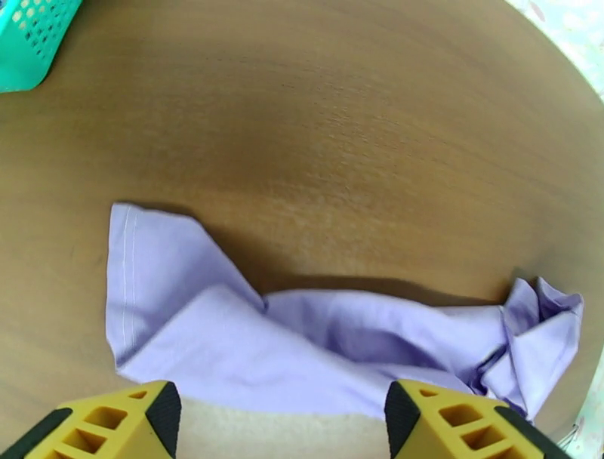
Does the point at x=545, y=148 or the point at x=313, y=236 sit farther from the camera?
The point at x=545, y=148

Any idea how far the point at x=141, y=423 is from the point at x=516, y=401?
~33.4 cm

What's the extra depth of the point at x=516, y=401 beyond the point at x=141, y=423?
~16.0 cm

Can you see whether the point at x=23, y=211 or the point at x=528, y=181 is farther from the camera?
The point at x=528, y=181

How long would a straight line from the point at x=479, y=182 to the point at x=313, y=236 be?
~15.6 cm

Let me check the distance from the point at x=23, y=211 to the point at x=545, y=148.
~50.0 cm

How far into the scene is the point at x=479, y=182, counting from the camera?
~23.1 cm

